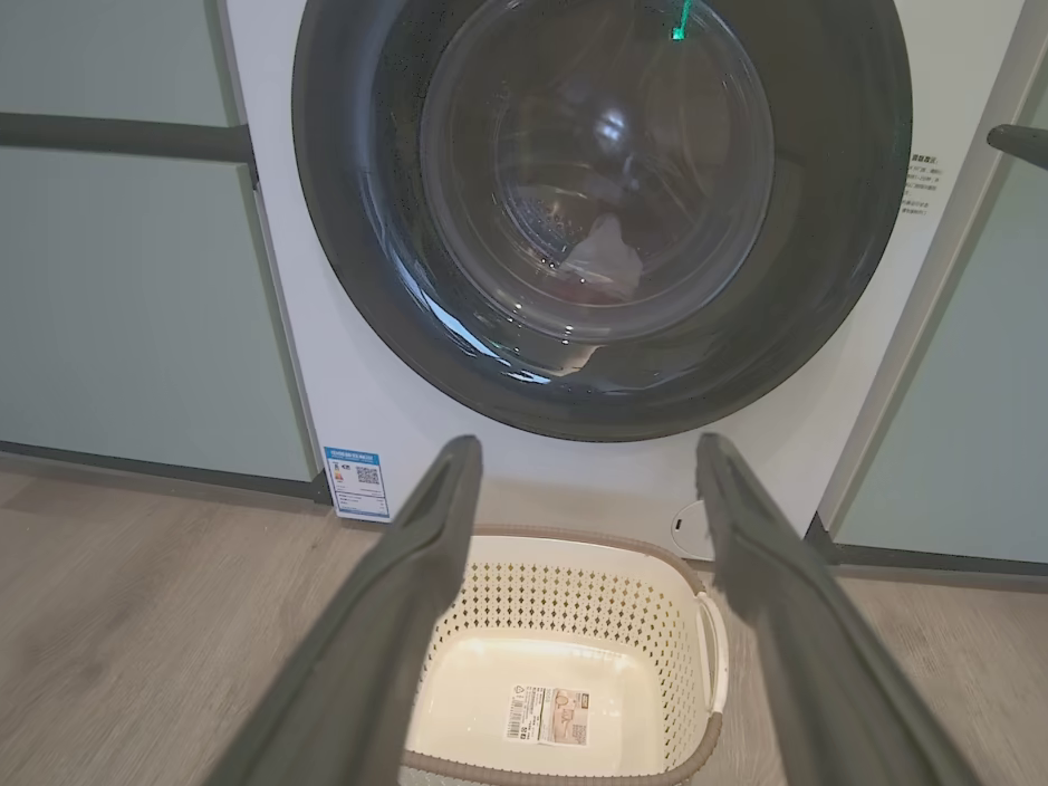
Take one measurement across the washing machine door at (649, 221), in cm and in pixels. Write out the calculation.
True span ≈ 48.1 cm
Opposite edges: (313, 221), (894, 221)
Span in pixels = 894 - 313 = 581 px
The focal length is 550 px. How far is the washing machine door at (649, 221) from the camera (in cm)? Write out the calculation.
Depth = focal length × true span / span in pixels = 550 × 48.1 / 581 = 45.5 cm
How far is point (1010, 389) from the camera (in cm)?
54.9
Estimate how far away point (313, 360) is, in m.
0.583
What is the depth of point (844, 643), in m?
0.063
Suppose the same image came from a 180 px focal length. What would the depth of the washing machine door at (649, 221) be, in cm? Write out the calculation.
Depth = focal length × true span / span in pixels = 180 × 48.1 / 581 = 14.9 cm
